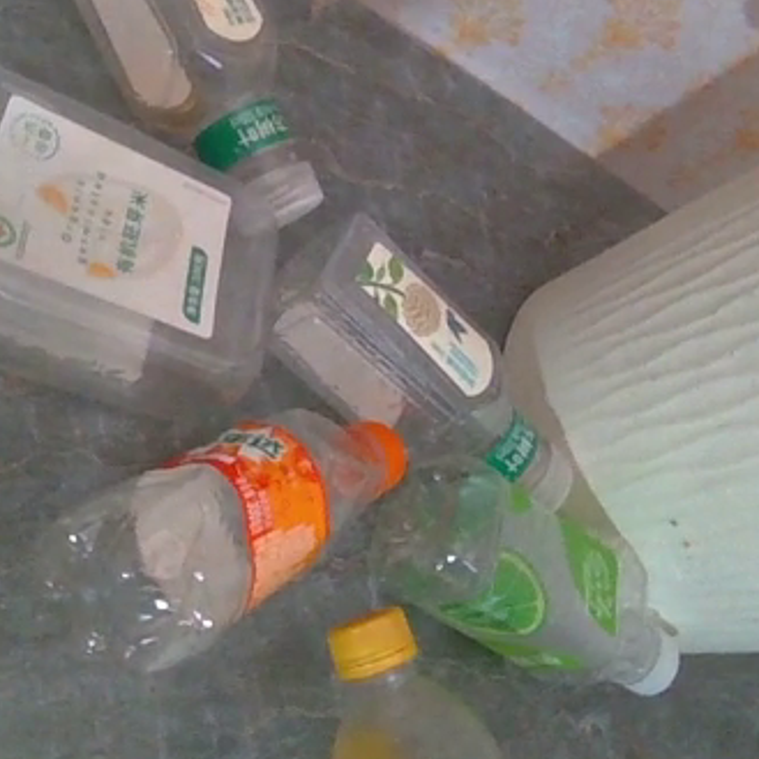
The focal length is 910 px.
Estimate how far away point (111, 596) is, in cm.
26.0
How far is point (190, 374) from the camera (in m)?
0.306
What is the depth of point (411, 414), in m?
0.377
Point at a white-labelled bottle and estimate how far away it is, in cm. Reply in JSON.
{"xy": [365, 328], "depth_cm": 36.2}
